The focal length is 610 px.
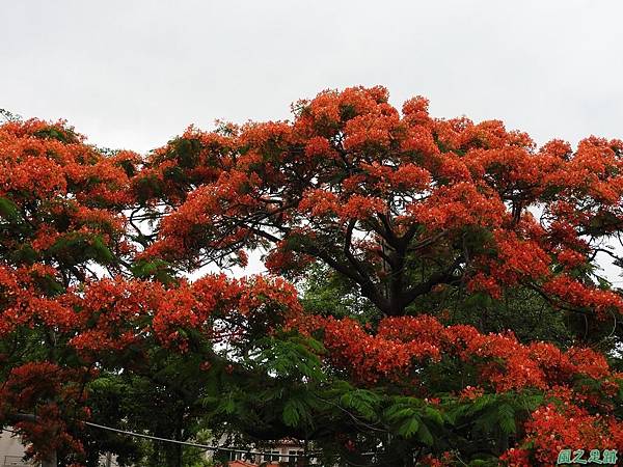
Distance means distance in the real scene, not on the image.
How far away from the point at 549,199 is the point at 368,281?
3268 millimetres

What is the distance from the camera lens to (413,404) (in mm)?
6848

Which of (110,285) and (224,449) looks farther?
(224,449)

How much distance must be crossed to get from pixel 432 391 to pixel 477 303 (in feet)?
4.55

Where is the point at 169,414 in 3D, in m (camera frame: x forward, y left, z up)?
(18.92, 4.36, -5.58)

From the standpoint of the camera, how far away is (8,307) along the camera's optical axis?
7.70 meters

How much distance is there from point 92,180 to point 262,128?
9.65 feet

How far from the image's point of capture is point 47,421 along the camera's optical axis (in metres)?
10.1

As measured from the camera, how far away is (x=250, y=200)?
32.9ft

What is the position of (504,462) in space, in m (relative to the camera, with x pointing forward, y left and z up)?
(6.04, -1.89, -2.25)

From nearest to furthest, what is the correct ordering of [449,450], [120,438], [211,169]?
[449,450] < [211,169] < [120,438]

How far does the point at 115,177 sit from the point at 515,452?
7682 mm

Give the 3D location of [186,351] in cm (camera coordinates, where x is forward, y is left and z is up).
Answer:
(699, 142, -134)

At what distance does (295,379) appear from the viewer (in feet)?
22.3

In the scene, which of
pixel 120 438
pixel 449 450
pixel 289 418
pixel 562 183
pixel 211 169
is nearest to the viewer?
pixel 289 418

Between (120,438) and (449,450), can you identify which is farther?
(120,438)

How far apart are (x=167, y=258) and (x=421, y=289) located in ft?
14.0

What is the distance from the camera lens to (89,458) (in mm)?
19234

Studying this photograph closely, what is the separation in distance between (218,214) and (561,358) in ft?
17.8

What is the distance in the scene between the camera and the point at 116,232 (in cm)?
930

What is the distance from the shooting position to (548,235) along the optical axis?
33.7 ft

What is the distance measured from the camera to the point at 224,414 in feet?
24.7

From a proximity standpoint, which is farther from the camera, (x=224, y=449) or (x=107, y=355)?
(x=224, y=449)
